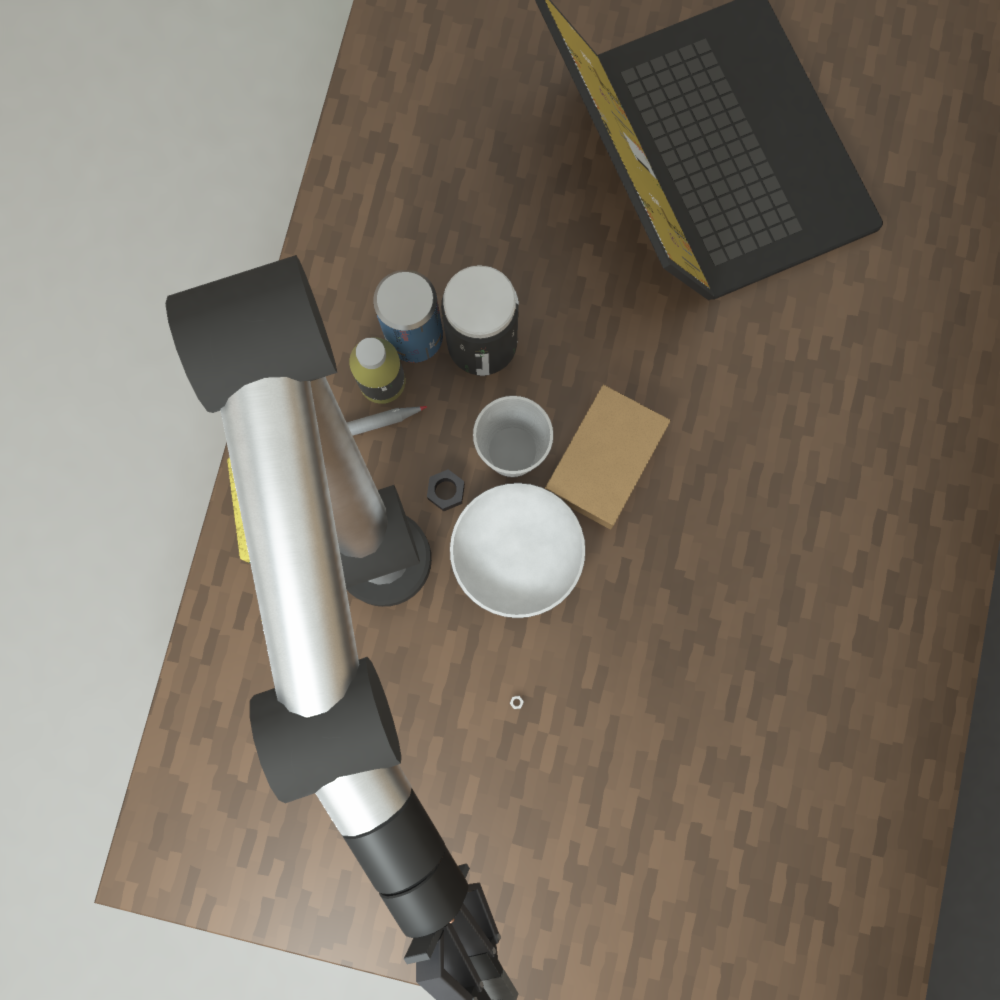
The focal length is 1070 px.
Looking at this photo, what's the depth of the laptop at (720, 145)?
About 49.2 inches.
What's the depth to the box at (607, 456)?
About 45.9 inches.
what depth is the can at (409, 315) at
About 43.3 inches.
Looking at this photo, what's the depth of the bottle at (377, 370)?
About 44.1 inches.
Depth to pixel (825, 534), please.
About 46.6 inches.
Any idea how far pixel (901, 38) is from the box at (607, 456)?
About 25.1 inches.
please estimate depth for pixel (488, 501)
About 46.0 inches.
